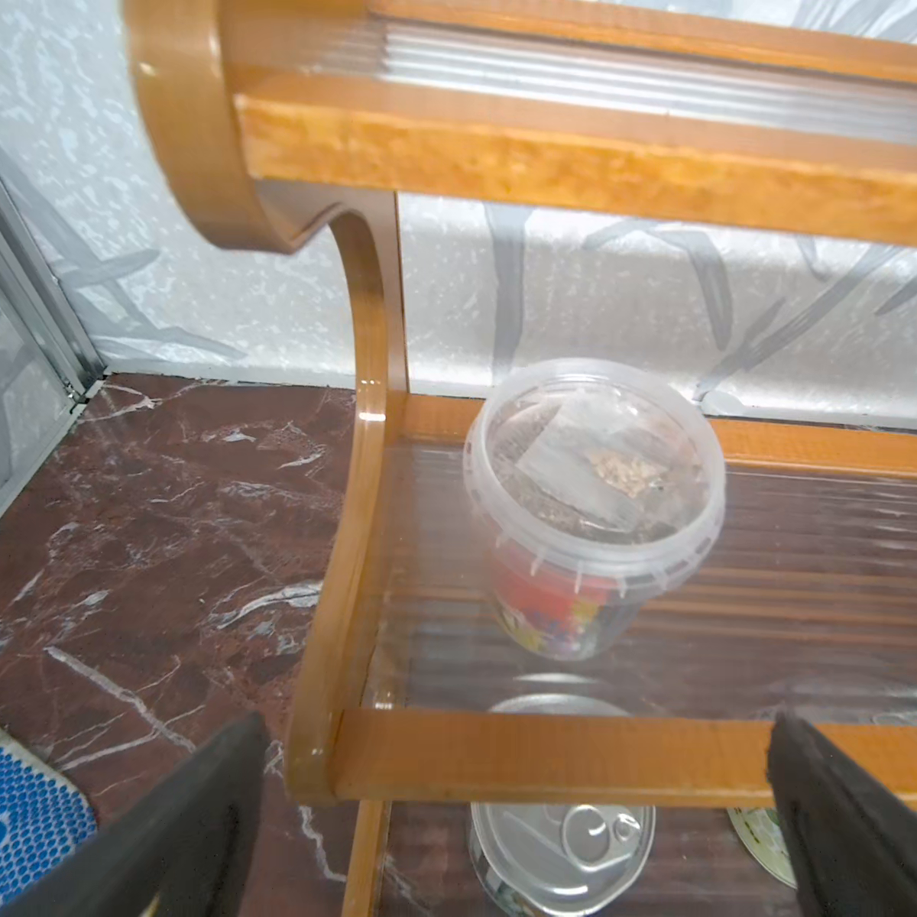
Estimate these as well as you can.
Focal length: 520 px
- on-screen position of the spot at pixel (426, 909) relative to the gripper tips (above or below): below
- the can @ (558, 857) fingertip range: 5.4 inches
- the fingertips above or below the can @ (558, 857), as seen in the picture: above
